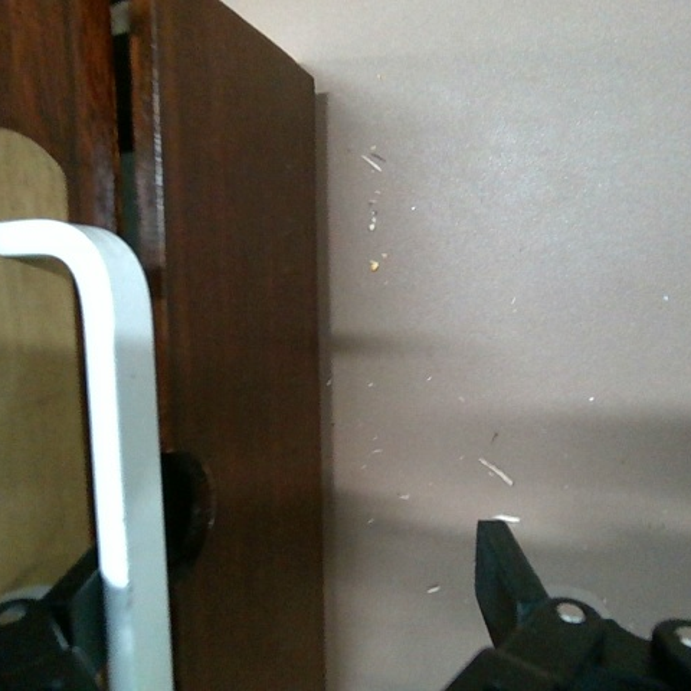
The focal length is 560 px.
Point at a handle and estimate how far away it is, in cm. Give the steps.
Position in the image: (104, 267)
Edge pixels: (58, 221), (169, 640)
Size in the image = √((169 − 58)² + (640 − 221)²) = 433 px
Physical size ≈ 9.8 cm
Distance from the camera = focal length × physical size ÷ size in the image = 560 × 9.8 ÷ 433 = 12.7 cm
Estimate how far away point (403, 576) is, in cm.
26.3
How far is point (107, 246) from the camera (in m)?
0.120
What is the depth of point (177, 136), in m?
0.166
